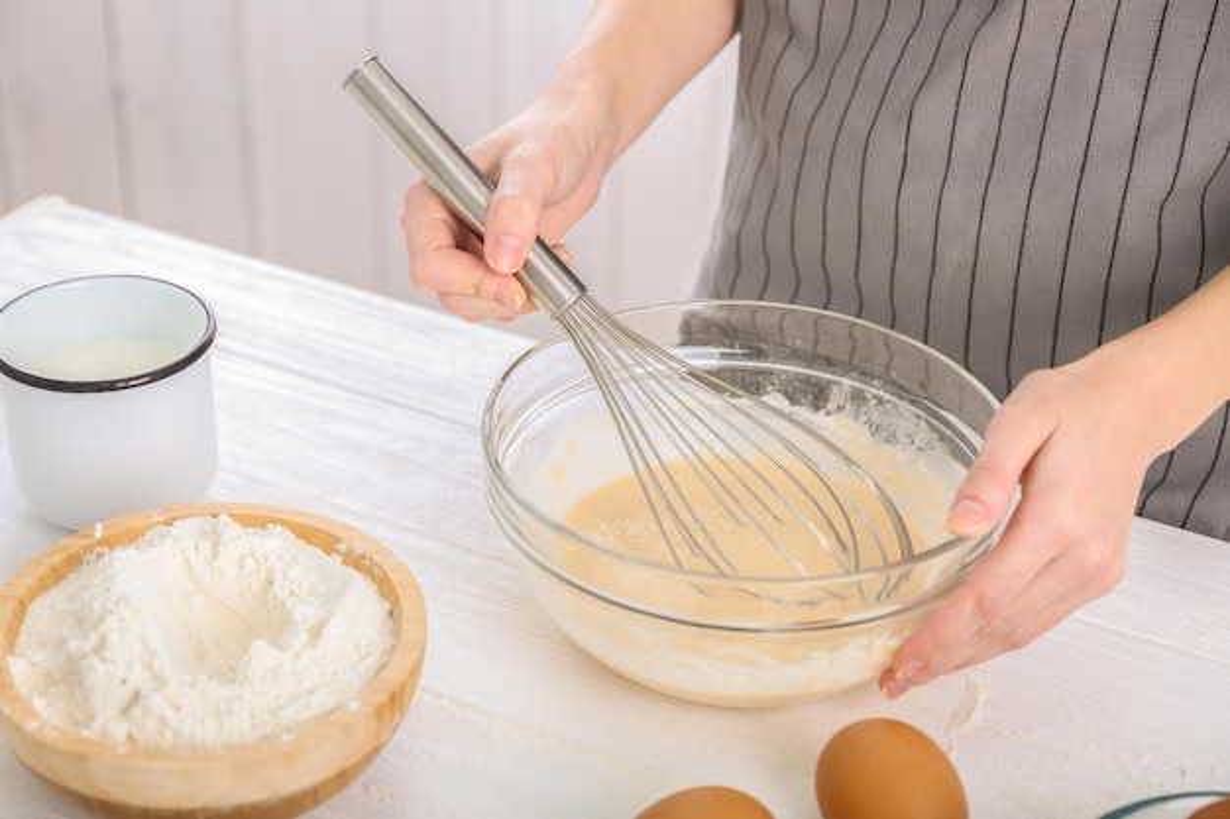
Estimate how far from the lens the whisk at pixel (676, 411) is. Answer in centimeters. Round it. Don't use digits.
Ninety-nine centimetres.
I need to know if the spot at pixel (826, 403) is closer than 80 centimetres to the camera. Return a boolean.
False
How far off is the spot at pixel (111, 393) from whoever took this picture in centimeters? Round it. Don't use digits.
Ninety-one centimetres.
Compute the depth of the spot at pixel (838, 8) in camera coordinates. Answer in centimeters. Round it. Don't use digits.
One hundred eleven centimetres.
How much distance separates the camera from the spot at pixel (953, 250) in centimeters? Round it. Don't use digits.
One hundred ten centimetres.
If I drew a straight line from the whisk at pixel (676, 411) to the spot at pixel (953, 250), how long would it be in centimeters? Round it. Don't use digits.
Nineteen centimetres.
